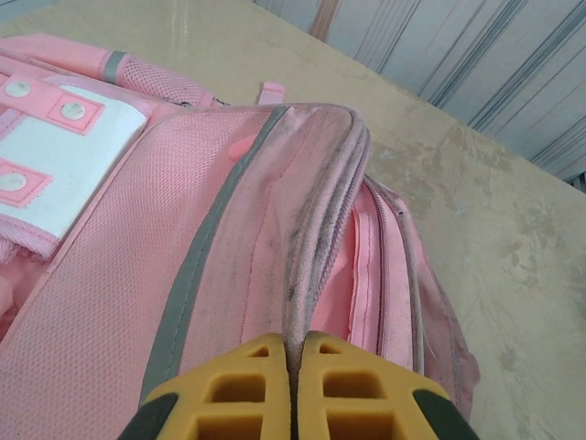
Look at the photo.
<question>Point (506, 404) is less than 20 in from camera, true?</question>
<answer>Yes</answer>
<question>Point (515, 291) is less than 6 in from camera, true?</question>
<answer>No</answer>
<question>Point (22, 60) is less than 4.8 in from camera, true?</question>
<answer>No</answer>
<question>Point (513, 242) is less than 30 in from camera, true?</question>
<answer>Yes</answer>
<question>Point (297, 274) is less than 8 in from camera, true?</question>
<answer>Yes</answer>
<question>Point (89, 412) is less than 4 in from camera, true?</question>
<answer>No</answer>
